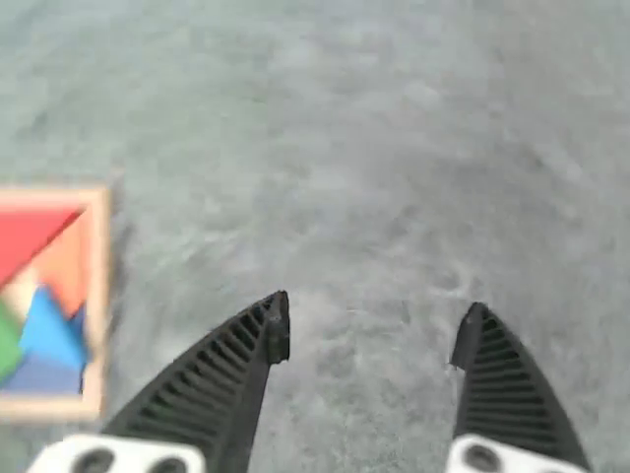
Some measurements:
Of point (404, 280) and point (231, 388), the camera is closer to point (231, 388).
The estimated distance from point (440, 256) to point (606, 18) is 17.3 cm.
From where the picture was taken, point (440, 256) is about 24.3 cm away.
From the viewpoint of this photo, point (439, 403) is 23.8 cm away.
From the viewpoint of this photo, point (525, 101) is 25.2 cm away.
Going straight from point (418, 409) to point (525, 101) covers 18.0 cm.
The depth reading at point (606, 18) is 25.8 cm.
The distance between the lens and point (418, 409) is 23.7 cm.
